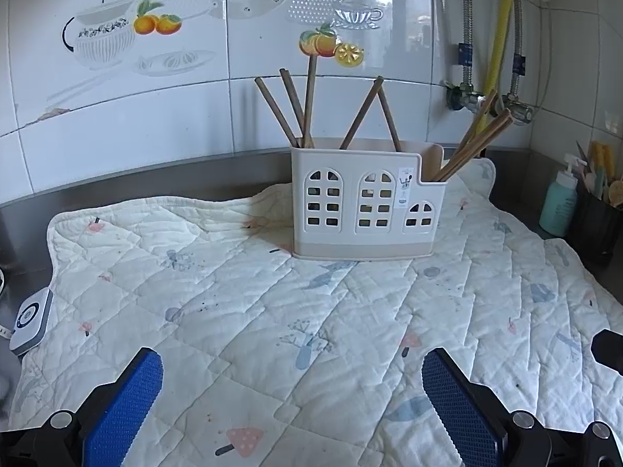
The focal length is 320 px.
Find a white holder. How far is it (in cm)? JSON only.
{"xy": [363, 203], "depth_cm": 36.7}
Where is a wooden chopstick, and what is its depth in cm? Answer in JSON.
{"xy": [287, 131], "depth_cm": 32.9}
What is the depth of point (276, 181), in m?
0.456
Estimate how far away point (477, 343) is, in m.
0.276
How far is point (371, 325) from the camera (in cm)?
30.9
